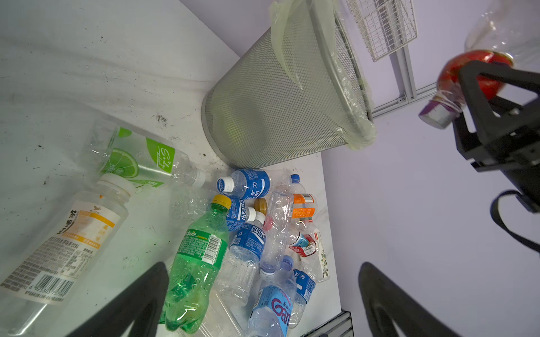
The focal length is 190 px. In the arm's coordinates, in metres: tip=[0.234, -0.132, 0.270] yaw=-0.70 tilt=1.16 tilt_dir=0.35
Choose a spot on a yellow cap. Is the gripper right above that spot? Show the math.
Yellow cap: pixel (220, 199)
Where the gripper would land: (112, 269)
Offset right in the picture ≈ 0.094 m
Offset up in the picture ≈ 0.089 m
Picture right, in the arm's axes = (cos(yaw), sin(yaw)) = (cos(-0.70), sin(-0.70)) = (0.765, -0.644)
Picture up, in the arm's axes = (-sin(yaw), cos(yaw)) = (0.644, 0.765)
Move = offset right × picture right + offset up × picture up = 0.094 × (0.765, -0.644) + 0.089 × (0.644, 0.765) = (0.129, 0.008) m
Target = tip + move = (0.234, -0.132) + (0.129, 0.008) = (0.363, -0.124) m
Distance to move = √(0.129² + 0.008²) = 0.129 m
Lined up (within 0.02 m)? 0.129 ≥ 0.02, so no
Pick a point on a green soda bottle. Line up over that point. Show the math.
Green soda bottle: pixel (205, 242)
Where the gripper would land: (112, 269)
Offset right in the picture ≈ 0.068 m
Offset up in the picture ≈ 0.028 m
Picture right, in the arm's axes = (cos(yaw), sin(yaw)) = (cos(-0.70), sin(-0.70)) = (0.765, -0.644)
Picture up, in the arm's axes = (-sin(yaw), cos(yaw)) = (0.644, 0.765)
Move = offset right × picture right + offset up × picture up = 0.068 × (0.765, -0.644) + 0.028 × (0.644, 0.765) = (0.070, -0.022) m
Target = tip + move = (0.234, -0.132) + (0.070, -0.022) = (0.304, -0.154) m
Distance to move = √(0.070² + (-0.022)²) = 0.073 m
Lined up to begin with (within 0.02 m)? 0.073 ≥ 0.02, so no
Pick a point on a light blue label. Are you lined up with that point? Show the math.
Light blue label: pixel (272, 298)
Where the gripper would land: (112, 269)
Offset right in the picture ≈ 0.250 m
Offset up in the picture ≈ -0.051 m
Picture right, in the arm's axes = (cos(yaw), sin(yaw)) = (cos(-0.70), sin(-0.70)) = (0.765, -0.644)
Picture up, in the arm's axes = (-sin(yaw), cos(yaw)) = (0.644, 0.765)
Move = offset right × picture right + offset up × picture up = 0.250 × (0.765, -0.644) + (-0.051) × (0.644, 0.765) = (0.158, -0.200) m
Target = tip + move = (0.234, -0.132) + (0.158, -0.200) = (0.392, -0.332) m
Distance to move = √(0.158² + (-0.200)²) = 0.255 m
Lined up (within 0.02 m)? 0.255 ≥ 0.02, so no
